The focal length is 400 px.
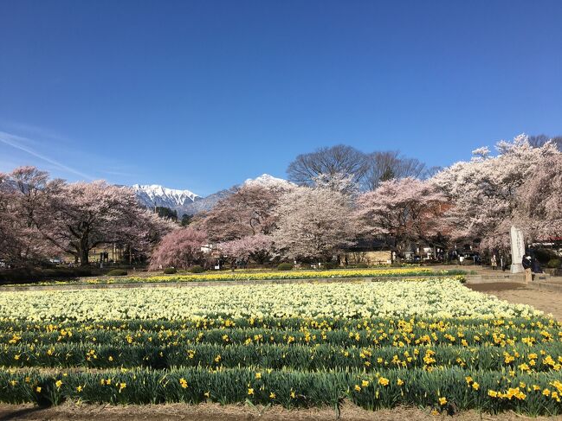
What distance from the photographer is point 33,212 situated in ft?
114

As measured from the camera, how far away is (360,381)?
4208mm

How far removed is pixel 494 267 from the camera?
24.7 meters

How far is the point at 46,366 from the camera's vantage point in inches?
241

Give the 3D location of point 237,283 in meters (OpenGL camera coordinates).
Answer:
(-1.96, -3.30, -18.08)

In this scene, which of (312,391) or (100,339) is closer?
(312,391)

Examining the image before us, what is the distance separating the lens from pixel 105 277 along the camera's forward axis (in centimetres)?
2546

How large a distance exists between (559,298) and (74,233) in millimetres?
38826

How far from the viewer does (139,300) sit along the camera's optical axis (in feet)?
39.8

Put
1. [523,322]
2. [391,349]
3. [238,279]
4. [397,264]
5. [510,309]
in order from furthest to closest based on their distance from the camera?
[397,264], [238,279], [510,309], [523,322], [391,349]

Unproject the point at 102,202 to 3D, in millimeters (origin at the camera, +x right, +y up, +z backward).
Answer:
(-17478, 757, -39076)

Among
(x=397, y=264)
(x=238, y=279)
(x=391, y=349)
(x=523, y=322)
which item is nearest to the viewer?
(x=391, y=349)

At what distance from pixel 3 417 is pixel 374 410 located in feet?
13.2

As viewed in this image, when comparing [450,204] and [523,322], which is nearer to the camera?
[523,322]

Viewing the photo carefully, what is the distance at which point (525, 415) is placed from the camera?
3.89 metres

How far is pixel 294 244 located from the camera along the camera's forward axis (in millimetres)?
34188

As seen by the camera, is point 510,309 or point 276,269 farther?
point 276,269

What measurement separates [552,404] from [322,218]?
96.8 feet

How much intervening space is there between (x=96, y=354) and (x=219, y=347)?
186cm

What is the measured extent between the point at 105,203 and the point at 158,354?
37375 millimetres

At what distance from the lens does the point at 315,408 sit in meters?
4.25

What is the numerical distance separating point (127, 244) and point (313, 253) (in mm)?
23534

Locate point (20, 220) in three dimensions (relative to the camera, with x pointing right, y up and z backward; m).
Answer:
(-20.63, -0.76, -31.56)
